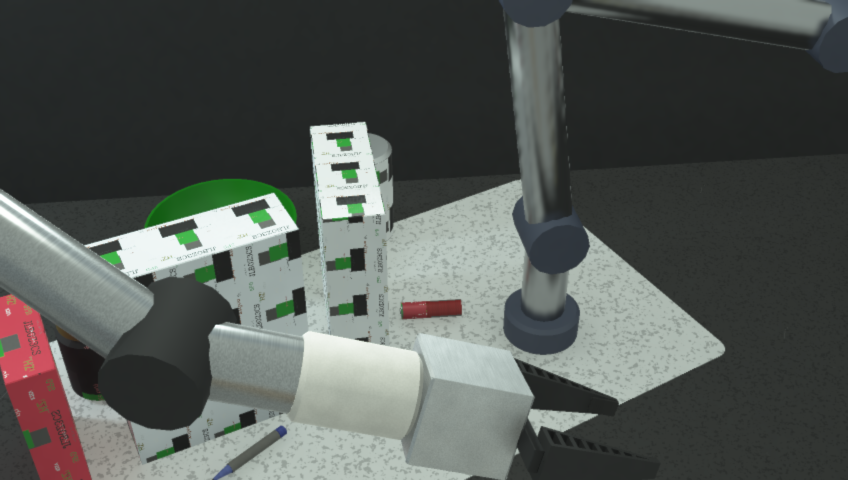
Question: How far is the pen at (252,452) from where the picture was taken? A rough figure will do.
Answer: I'd say 90cm.

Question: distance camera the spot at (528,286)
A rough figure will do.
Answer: I'd say 98cm.

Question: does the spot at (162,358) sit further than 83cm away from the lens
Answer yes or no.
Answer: No.

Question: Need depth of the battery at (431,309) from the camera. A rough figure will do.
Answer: The battery at (431,309) sits about 104cm away.

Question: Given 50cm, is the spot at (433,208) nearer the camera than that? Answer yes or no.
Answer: No.

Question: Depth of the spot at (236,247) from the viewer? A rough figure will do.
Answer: Maybe 81cm.

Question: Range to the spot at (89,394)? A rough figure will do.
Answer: Looks like 95cm.

